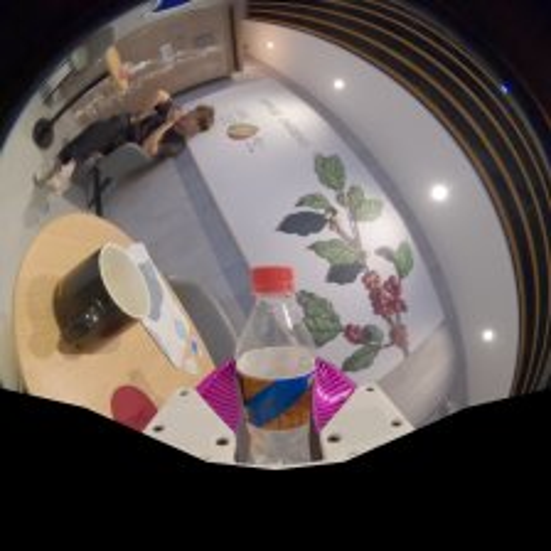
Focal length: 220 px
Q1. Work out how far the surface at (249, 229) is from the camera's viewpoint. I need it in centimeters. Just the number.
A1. 137.1

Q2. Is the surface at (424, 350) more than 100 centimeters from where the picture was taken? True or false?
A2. true

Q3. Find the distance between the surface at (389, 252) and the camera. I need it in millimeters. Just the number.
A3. 1399

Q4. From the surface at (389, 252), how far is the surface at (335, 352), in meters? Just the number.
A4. 0.807

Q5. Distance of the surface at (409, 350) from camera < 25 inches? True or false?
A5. false

